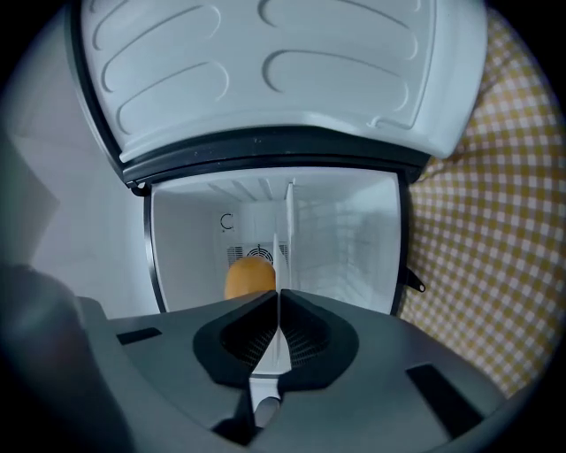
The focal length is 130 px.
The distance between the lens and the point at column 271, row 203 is 38.2 cm.
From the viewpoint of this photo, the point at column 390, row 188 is 18.9 cm away.
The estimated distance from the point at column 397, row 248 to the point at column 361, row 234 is 10.7 cm.
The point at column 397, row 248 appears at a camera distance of 18.5 cm.
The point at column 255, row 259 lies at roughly 14.5 cm from the camera.
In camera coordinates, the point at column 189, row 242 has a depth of 26.9 cm.
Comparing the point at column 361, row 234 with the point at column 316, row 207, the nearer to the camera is the point at column 361, row 234.
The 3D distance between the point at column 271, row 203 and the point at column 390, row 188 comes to 29.1 cm.
